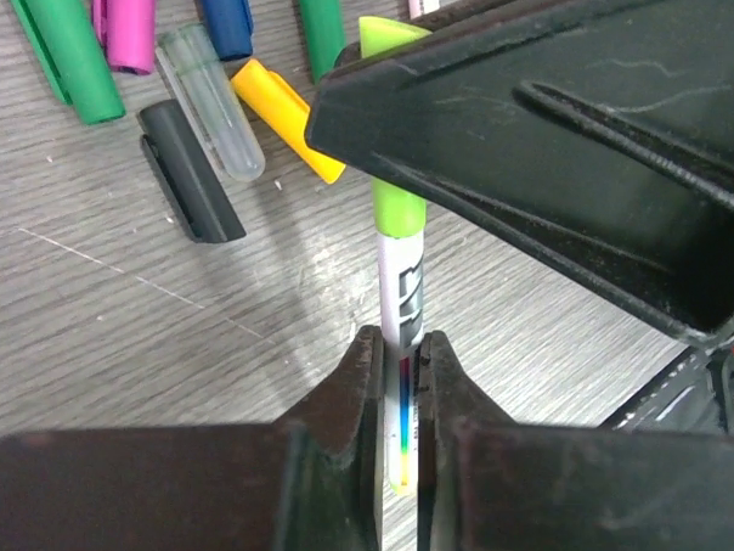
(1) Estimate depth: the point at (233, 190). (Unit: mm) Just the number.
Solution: 163
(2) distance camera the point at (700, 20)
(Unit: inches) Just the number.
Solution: 3
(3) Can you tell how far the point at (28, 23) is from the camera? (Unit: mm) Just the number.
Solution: 131
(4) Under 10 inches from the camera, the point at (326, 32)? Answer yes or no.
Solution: yes
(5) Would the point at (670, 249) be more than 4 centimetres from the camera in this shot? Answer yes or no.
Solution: yes
